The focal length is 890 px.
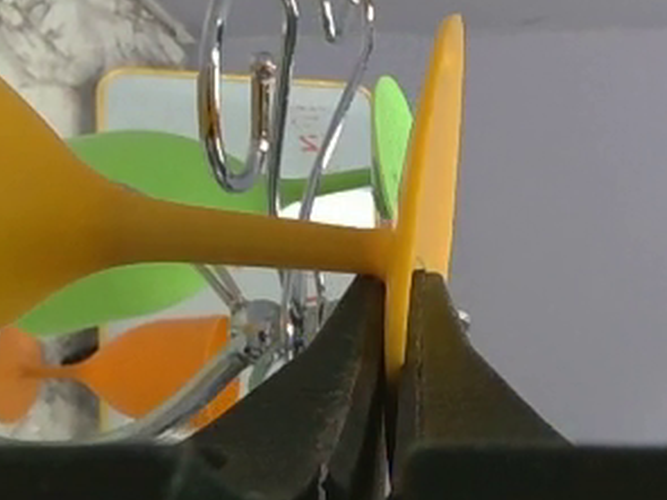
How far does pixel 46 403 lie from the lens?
30.13 inches

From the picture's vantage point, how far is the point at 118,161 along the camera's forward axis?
36.4 centimetres

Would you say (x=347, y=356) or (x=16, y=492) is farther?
(x=347, y=356)

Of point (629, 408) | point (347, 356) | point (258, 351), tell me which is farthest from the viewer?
point (629, 408)

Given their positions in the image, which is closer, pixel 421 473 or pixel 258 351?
pixel 421 473

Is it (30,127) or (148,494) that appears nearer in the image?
(148,494)

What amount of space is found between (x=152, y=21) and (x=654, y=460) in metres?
0.99

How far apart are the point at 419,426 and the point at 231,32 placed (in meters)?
1.04

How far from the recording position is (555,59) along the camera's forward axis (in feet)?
3.34

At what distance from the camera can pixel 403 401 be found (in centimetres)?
9.1

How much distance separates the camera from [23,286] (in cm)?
13.9

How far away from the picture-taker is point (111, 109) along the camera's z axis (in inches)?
31.63

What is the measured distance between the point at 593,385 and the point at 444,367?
912 mm

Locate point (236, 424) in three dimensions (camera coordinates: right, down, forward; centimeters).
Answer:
(-0.9, 1.6, 8.6)

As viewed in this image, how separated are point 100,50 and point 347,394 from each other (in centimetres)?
81.4

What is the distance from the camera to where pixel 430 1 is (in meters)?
0.96

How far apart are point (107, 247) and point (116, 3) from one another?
2.622 ft

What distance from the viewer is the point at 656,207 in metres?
0.97

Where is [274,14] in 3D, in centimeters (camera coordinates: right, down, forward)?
(-6.7, -27.1, 101.5)

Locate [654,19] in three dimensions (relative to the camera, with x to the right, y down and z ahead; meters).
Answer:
(0.368, -0.265, 0.967)

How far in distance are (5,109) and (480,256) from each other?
90.2 centimetres

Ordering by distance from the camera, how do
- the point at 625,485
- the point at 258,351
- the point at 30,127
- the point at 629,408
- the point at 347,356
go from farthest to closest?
the point at 629,408 → the point at 258,351 → the point at 30,127 → the point at 347,356 → the point at 625,485

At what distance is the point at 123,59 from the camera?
35.47 inches
